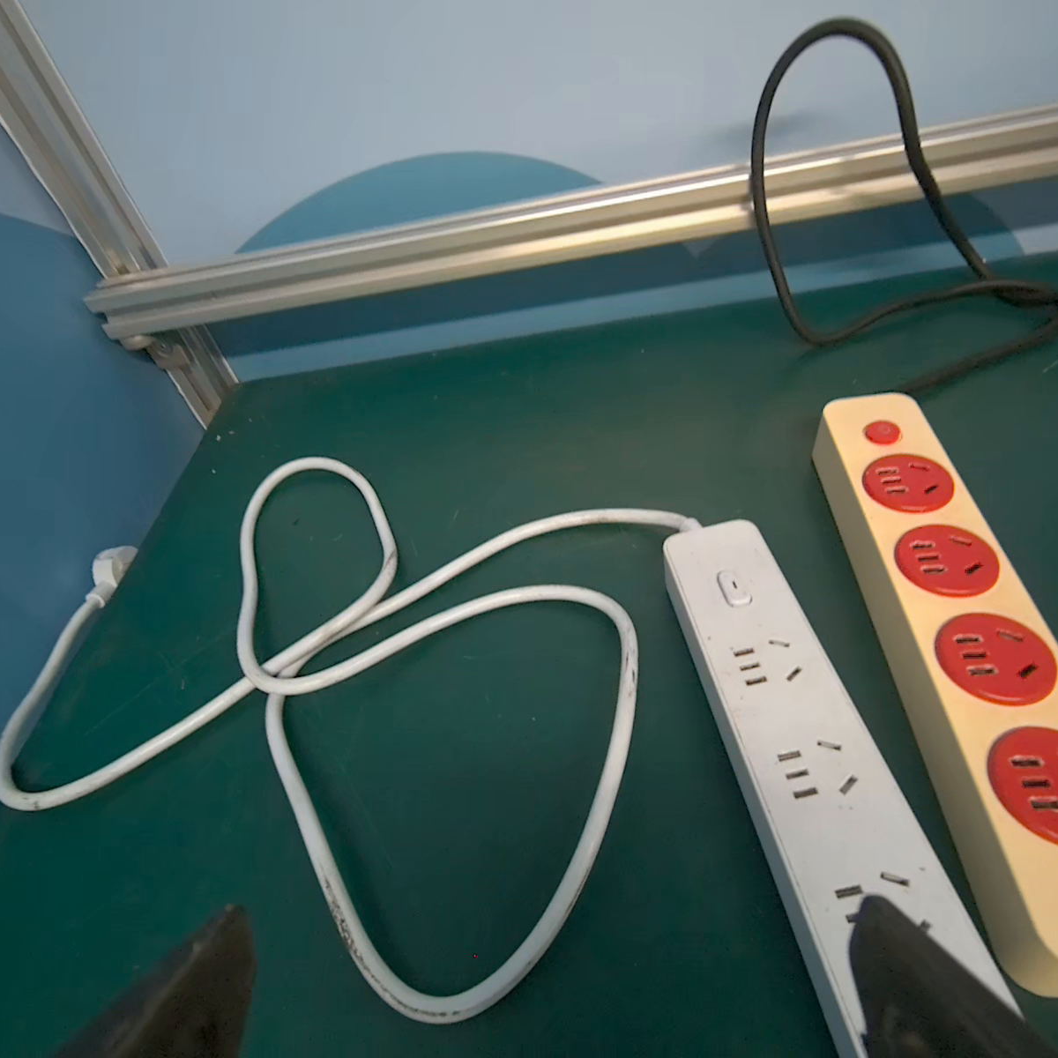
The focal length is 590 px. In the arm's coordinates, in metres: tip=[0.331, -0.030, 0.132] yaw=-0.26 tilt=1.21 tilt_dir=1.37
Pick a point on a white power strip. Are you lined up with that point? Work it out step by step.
White power strip: pixel (841, 835)
Where the gripper would land if lowered vertically: (612, 1025)
Error right in the picture ≈ 0.075 m
Error up in the picture ≈ 0.040 m
Picture right, in the arm's axes = (cos(yaw), sin(yaw)) = (cos(-0.26), sin(-0.26)) = (0.966, -0.257)
Picture up, in the arm's axes = (-sin(yaw), cos(yaw)) = (0.257, 0.966)
Move = error right × picture right + error up × picture up = 0.075 × (0.966, -0.257) + 0.040 × (0.257, 0.966) = (0.083, 0.019) m
New position = tip + move = (0.331, -0.030) + (0.083, 0.019) = (0.414, -0.011) m
Length of the move = √(0.083² + 0.019²) = 0.085 m
Lined up (within 0.02 m)? 0.085 ≥ 0.02, so no
